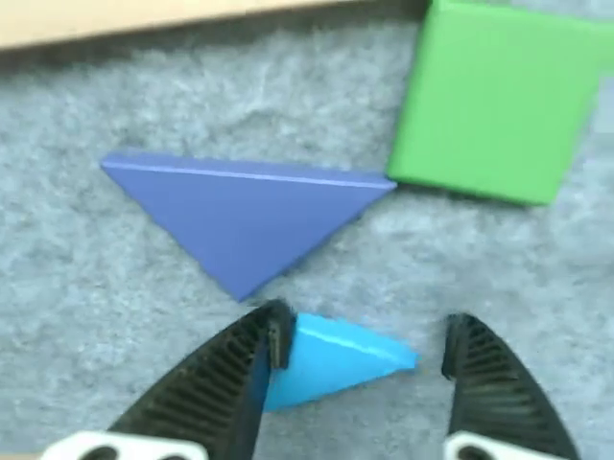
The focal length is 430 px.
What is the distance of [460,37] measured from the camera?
98 mm

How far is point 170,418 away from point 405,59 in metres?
0.096

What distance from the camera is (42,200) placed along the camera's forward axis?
4.92 inches

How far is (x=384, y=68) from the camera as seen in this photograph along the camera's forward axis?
110 millimetres

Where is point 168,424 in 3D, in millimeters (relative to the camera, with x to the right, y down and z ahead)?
(-28, 36, 81)

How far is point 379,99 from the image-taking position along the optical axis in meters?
0.113

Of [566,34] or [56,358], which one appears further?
[56,358]

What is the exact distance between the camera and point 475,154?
0.107m

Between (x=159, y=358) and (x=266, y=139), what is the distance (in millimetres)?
83

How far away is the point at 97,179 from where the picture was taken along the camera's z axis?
0.122 meters

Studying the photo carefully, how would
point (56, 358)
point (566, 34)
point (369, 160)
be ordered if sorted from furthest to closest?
point (56, 358) → point (369, 160) → point (566, 34)

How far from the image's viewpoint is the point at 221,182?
11.3 cm

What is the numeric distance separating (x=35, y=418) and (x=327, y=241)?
129mm

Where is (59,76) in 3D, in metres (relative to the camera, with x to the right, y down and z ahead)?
(-0.066, -0.040, 0.111)

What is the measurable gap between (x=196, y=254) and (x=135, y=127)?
3.8 centimetres

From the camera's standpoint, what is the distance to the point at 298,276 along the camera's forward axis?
0.130 m

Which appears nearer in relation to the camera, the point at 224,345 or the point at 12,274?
the point at 224,345

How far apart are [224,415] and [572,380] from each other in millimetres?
120

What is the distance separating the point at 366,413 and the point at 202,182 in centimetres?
9.7

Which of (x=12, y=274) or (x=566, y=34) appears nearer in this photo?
(x=566, y=34)

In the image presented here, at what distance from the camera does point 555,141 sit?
106mm

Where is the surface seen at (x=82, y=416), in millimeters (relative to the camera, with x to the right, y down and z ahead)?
(-86, 68, 158)

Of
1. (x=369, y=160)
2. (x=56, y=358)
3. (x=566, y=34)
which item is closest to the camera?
(x=566, y=34)
